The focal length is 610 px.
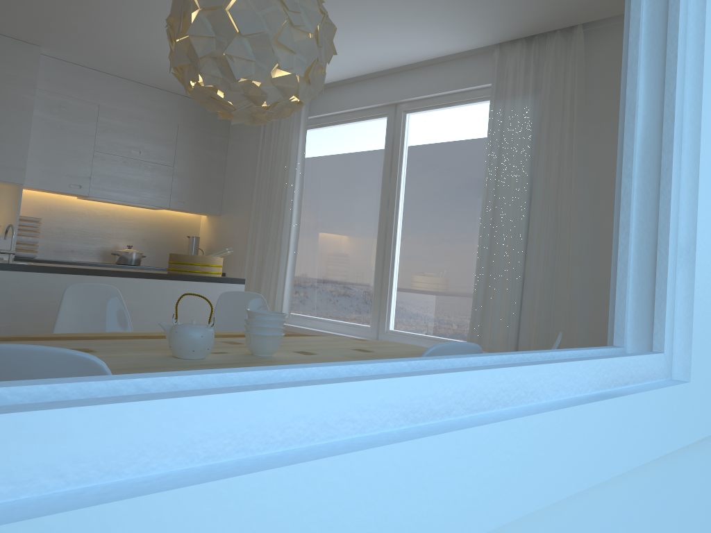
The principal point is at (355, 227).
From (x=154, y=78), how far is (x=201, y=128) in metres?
0.79

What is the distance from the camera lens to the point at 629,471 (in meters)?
0.63

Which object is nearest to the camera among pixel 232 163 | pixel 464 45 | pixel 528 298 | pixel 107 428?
pixel 107 428

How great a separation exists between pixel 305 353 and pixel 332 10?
2.41m

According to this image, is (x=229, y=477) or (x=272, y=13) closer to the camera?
(x=229, y=477)

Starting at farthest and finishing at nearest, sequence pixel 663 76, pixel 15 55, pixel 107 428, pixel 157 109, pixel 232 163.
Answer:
1. pixel 232 163
2. pixel 157 109
3. pixel 15 55
4. pixel 663 76
5. pixel 107 428

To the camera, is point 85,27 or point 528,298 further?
point 85,27

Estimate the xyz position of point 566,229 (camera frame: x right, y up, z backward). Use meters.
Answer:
(1.29, -0.01, -3.75)

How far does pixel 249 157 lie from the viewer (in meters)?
6.30

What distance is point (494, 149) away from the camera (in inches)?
165

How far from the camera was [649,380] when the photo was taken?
606 millimetres

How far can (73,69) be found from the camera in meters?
5.46

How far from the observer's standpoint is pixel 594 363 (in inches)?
20.3

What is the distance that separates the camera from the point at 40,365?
36.2 inches

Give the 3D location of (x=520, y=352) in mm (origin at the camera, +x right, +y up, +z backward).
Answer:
(139, -105, -517)

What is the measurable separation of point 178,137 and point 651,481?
603 centimetres

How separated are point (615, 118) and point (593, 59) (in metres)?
0.42

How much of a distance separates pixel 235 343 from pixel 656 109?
2.10 metres

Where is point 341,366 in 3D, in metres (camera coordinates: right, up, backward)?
(-0.01, -0.08, -0.36)

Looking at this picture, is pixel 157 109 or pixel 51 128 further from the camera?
pixel 157 109

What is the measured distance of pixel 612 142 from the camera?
3.67 metres

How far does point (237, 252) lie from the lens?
6.26 metres

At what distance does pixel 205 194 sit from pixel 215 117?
827 millimetres
